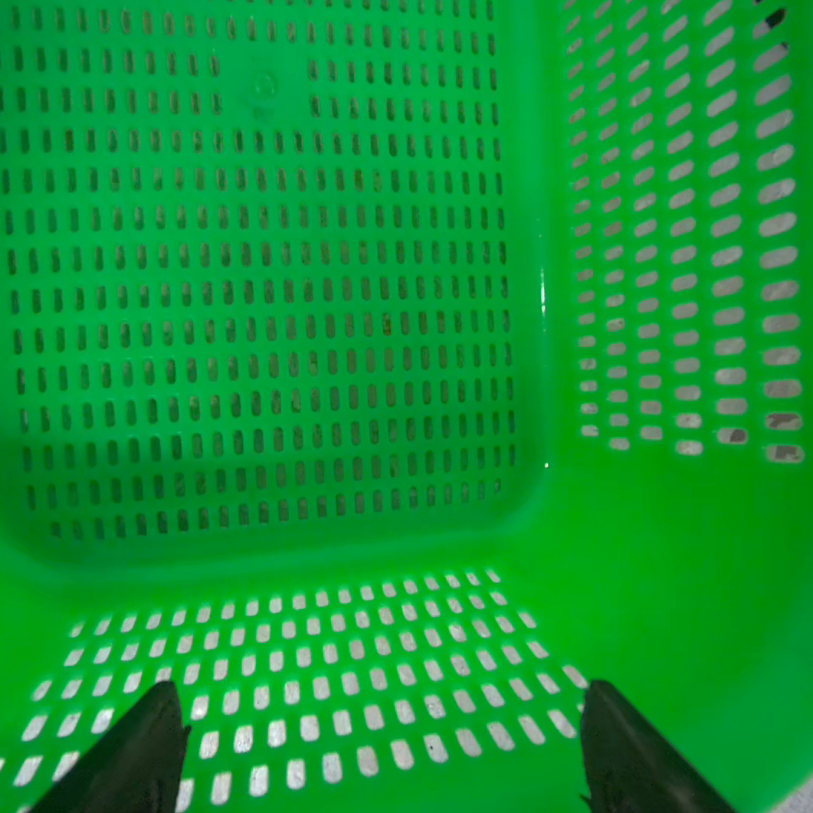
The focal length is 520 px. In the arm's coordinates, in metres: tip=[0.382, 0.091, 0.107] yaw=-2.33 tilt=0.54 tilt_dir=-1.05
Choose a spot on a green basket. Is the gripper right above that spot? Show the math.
Green basket: pixel (297, 316)
Spot straight below the gripper: (338, 588)
Offset right in the image ≈ -0.015 m
Offset up in the image ≈ 0.084 m
Image right, in the arm's axes = (cos(yaw), sin(yaw)) = (cos(-2.33), sin(-2.33)) = (-0.688, -0.725)
Image up, in the arm's axes = (-sin(yaw), cos(yaw)) = (0.725, -0.688)
Move = offset right · image right + offset up · image up = -0.015 · (-0.688, -0.725) + 0.084 · (0.725, -0.688) = (0.071, -0.047) m
New position = tip + move = (0.382, 0.091) + (0.071, -0.047) = (0.453, 0.044) m
Length of the move = √(0.071² + (-0.047)²) = 0.085 m
Lined up (within 0.02 m)? 0.085 ≥ 0.02, so no
